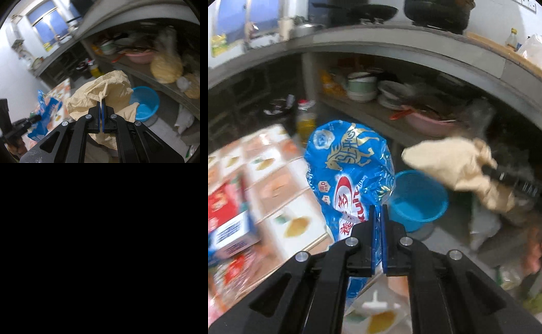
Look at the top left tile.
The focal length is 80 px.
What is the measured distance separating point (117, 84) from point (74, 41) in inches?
47.55

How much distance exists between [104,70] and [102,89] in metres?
1.100

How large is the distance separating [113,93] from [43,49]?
188.4 cm

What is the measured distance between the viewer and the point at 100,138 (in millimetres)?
93

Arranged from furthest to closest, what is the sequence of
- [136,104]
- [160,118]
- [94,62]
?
[94,62]
[160,118]
[136,104]

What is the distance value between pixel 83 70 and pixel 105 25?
1047 millimetres

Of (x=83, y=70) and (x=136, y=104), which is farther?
(x=83, y=70)

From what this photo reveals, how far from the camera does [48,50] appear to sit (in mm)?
1315

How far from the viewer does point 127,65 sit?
20.81 inches

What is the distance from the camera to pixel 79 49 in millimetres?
1347

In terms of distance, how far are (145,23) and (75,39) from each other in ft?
2.898

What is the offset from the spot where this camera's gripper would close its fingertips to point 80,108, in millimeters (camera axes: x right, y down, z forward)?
(-41, 9, 0)

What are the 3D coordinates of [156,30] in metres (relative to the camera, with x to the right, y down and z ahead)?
(0.411, -0.393, 0.367)

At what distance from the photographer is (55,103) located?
1.306ft

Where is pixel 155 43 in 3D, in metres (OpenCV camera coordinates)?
(0.286, -0.213, 0.302)

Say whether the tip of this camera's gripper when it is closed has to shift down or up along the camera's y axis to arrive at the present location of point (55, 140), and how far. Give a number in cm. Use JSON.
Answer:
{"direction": "down", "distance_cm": 1.7}

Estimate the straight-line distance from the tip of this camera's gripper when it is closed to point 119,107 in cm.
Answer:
3.4

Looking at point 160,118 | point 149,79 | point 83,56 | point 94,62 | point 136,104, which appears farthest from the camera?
point 83,56

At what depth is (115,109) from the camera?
0.132m

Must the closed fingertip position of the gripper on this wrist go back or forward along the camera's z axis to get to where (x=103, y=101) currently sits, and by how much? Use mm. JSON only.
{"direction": "back", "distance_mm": 20}

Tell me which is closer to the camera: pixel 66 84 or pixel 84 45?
pixel 66 84

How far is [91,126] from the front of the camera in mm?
68

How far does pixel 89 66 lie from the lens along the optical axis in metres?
1.127

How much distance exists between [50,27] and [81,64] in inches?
50.42

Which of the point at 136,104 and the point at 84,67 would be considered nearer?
the point at 136,104

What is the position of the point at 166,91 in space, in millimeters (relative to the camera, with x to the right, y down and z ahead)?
(322, 41, 285)

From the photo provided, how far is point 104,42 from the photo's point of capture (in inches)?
28.98
